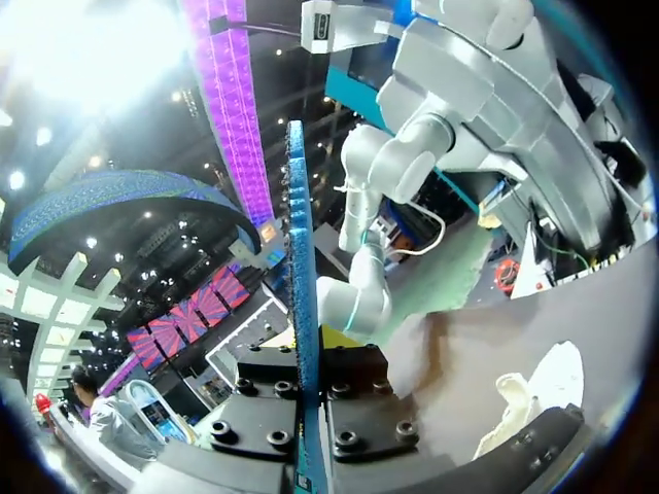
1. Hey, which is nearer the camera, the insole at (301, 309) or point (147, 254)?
insole at (301, 309)
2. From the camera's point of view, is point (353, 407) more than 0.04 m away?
Yes.
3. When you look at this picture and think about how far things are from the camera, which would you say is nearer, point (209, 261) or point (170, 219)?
point (170, 219)
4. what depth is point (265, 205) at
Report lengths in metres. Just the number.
6.3
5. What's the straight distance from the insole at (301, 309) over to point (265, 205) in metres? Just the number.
6.6
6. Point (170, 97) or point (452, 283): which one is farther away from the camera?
point (170, 97)
